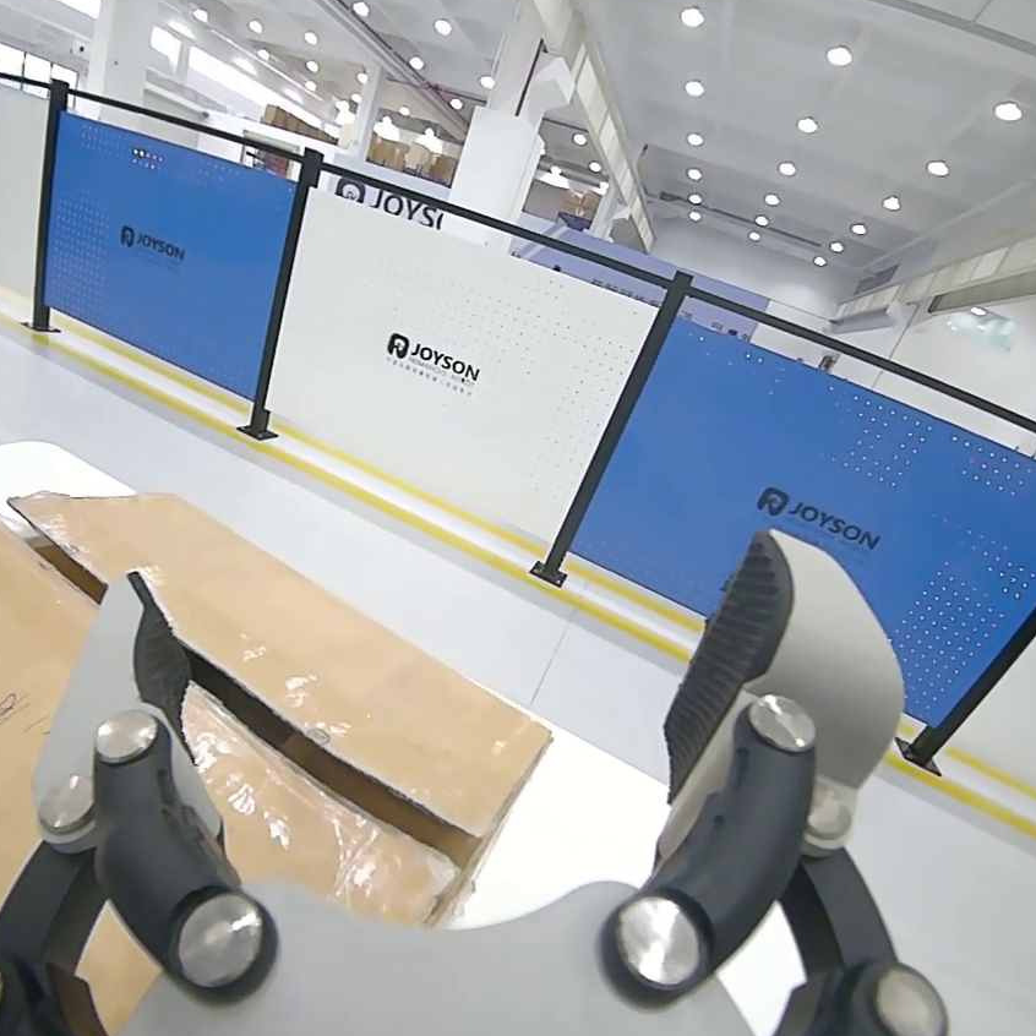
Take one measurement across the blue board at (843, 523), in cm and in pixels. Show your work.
Real size ≈ 138.8 cm
Edges: (630, 421), (1027, 612)
Size in pixels = √((1027 − 630)² + (612 − 421)²) = 441 px
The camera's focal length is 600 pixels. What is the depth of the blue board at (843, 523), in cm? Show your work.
Distance = focal length × real size ÷ size in pixels = 600 × 138.8 ÷ 441 = 188.8 cm
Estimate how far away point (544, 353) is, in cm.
217.3
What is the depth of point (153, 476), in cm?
200.2
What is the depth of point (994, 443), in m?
1.72
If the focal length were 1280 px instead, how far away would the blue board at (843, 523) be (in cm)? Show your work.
Distance = focal length × real size ÷ size in pixels = 1280 × 138.8 ÷ 441 = 402.9 cm
